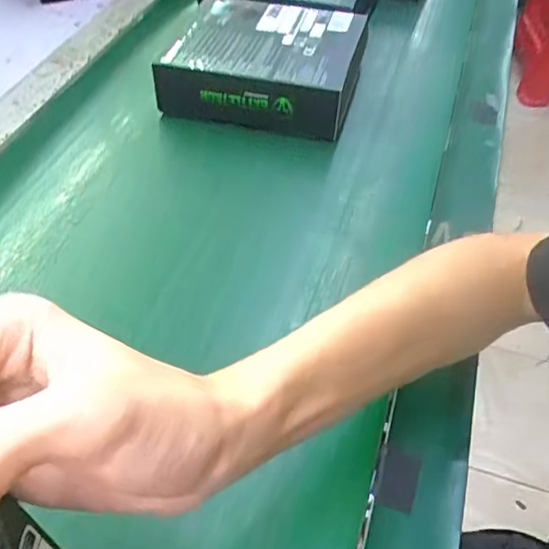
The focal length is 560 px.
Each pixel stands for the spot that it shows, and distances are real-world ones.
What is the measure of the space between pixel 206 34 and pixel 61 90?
0.556 feet

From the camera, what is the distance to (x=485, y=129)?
21.88 inches

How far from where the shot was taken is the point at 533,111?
6.705ft

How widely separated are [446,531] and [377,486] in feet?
0.145

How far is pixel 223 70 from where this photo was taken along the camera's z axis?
50.7cm

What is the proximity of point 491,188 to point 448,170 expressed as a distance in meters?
0.068

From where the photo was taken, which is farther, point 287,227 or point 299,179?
point 287,227

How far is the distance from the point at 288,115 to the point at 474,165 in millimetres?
198

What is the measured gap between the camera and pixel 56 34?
2.198ft

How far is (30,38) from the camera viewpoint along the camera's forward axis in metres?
0.654

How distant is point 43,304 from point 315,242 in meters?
0.487

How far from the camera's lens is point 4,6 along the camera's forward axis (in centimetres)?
64.2

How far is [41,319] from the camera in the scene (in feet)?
0.577

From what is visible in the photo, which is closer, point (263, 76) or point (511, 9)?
point (263, 76)

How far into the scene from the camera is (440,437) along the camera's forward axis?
1.161 feet

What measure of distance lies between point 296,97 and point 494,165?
22.0 cm

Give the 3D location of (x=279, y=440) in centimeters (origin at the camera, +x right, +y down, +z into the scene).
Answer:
(0.2, 6.5, 21.7)

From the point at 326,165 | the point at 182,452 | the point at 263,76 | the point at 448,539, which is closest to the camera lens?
the point at 182,452

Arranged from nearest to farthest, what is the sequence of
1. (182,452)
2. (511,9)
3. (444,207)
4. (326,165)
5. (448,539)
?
(182,452)
(448,539)
(326,165)
(444,207)
(511,9)

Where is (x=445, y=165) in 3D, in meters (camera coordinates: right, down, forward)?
(0.170, -0.109, 0.562)

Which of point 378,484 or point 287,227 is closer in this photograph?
point 378,484

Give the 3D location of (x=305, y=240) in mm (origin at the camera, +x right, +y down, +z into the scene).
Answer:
(36, -39, 648)

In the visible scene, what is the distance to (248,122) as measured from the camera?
53.7 centimetres
